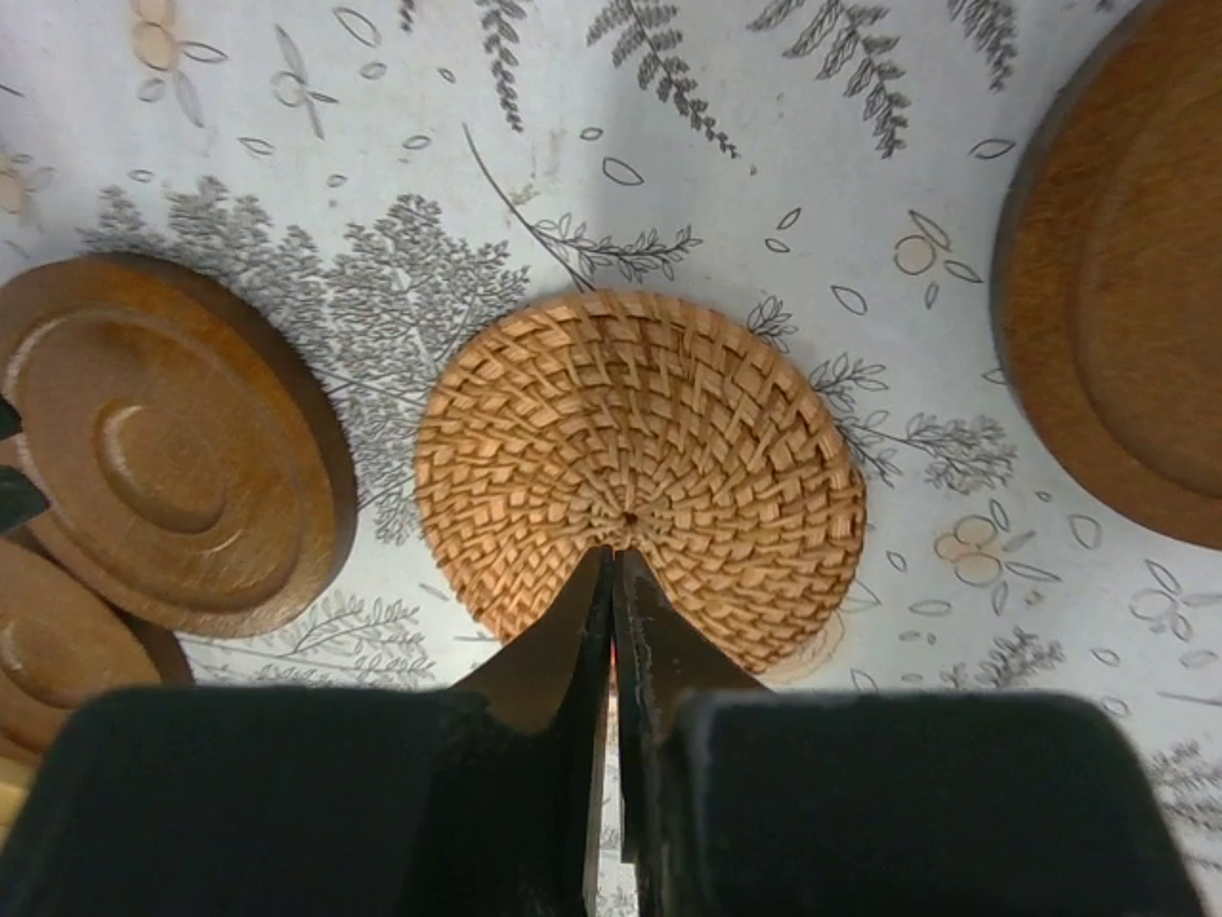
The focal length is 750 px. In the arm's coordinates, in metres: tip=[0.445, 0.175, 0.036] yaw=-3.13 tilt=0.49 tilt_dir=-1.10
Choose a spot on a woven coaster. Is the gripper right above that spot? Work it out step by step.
Woven coaster: pixel (604, 419)
Going straight down, the gripper lands at: (641, 501)
Offset right in the image ≈ -0.009 m
Offset up in the image ≈ 0.019 m
Image right, in the arm's axes = (cos(yaw), sin(yaw)) = (cos(-3.13), sin(-3.13)) = (-1.000, -0.012)
Image up, in the arm's axes = (-sin(yaw), cos(yaw)) = (0.012, -1.000)
Move = offset right * image right + offset up * image up = -0.009 * (-1.000, -0.012) + 0.019 * (0.012, -1.000) = (0.009, -0.019) m
Goal = tip + move = (0.445, 0.175) + (0.009, -0.019) = (0.454, 0.156) m
Distance to move = sqrt(0.009^2 + (-0.019)^2) = 0.021 m
Lined up (within 0.02 m)? 0.021 >= 0.02, so no
